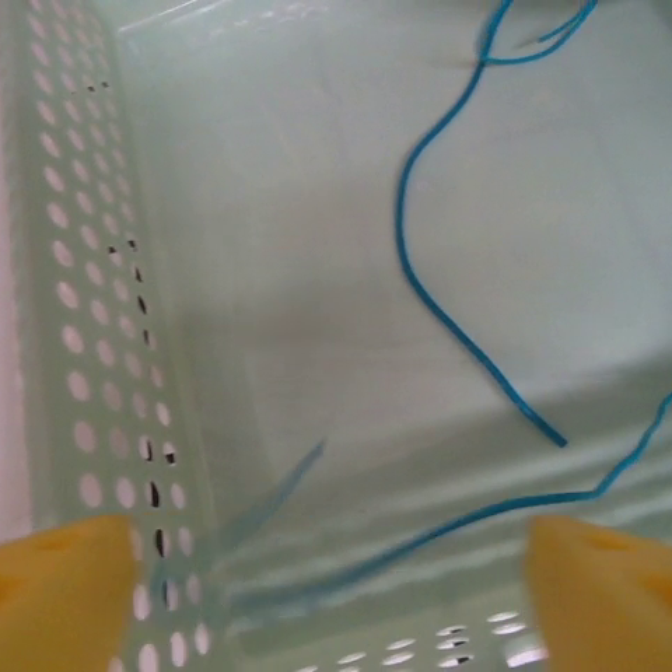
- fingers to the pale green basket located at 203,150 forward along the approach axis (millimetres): 198
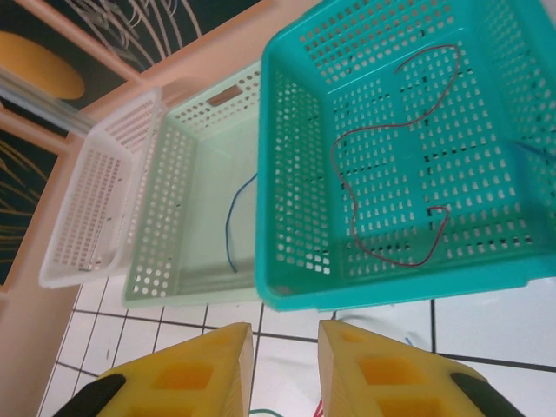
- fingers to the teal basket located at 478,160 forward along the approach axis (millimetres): 253
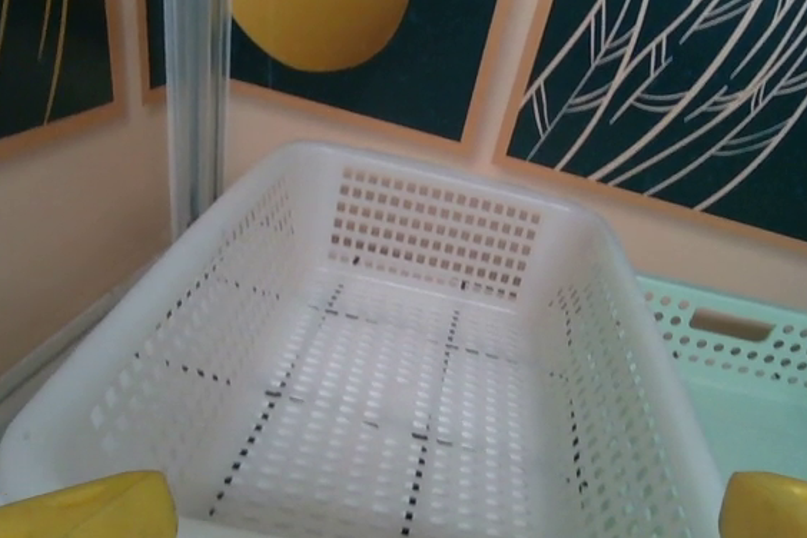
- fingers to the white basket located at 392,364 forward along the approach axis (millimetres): 270
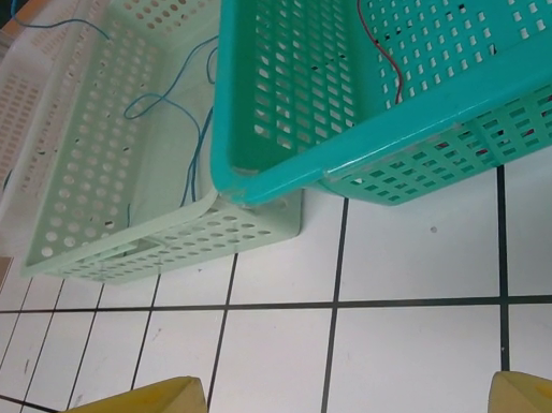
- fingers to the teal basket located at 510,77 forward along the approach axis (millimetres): 60
